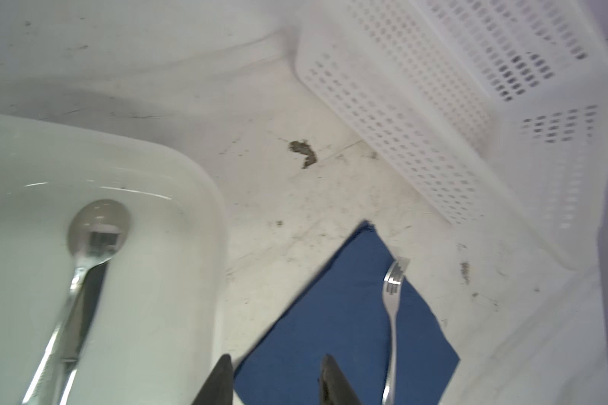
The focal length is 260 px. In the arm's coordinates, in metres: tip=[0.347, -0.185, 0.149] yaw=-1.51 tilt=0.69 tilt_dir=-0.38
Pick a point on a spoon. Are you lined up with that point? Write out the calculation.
Spoon: at (99, 225)
Spot straight below the gripper: (224, 311)
Gap right in the image ≈ -0.095 m
Gap up in the image ≈ 0.064 m
Image right, in the arm's axes = (cos(yaw), sin(yaw)) = (cos(-1.51), sin(-1.51)) = (0.061, -0.998)
Image up, in the arm's axes = (-sin(yaw), cos(yaw)) = (0.998, 0.061)
Move = gap right × image right + gap up × image up = -0.095 × (0.061, -0.998) + 0.064 × (0.998, 0.061) = (0.058, 0.099) m
Target = tip + move = (0.347, -0.185) + (0.058, 0.099) = (0.405, -0.086) m
Distance to move = √(0.058² + 0.099²) = 0.115 m
Lined up (within 0.02 m)? 0.115 ≥ 0.02, so no
